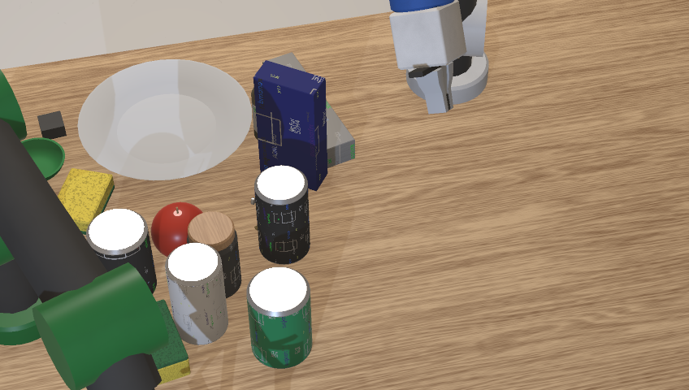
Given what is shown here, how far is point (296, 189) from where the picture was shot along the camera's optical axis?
5.459 feet

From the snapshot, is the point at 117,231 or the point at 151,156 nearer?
the point at 117,231

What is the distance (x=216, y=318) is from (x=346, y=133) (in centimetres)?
35.5

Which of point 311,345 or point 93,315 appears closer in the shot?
point 93,315

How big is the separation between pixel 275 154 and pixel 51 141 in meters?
0.314

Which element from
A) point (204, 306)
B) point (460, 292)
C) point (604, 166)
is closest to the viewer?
point (204, 306)

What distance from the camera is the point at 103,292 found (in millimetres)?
1273

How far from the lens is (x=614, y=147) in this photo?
188.0cm

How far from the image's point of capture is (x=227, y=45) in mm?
2030

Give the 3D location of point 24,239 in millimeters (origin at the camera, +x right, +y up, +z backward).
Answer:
(-310, -43, -1321)

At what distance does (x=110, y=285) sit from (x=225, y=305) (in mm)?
373

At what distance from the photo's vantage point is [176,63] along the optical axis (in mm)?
1969

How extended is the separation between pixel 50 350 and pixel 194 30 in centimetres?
187.6

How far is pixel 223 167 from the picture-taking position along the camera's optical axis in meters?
1.859

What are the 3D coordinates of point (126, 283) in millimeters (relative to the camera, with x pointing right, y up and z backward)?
(-205, -84, -1280)

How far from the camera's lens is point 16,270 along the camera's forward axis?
1598mm

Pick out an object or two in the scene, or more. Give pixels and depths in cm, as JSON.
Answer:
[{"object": "block", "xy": [52, 125], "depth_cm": 188.9}, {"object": "can", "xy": [279, 317], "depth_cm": 155.3}]

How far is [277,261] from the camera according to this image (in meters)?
1.733
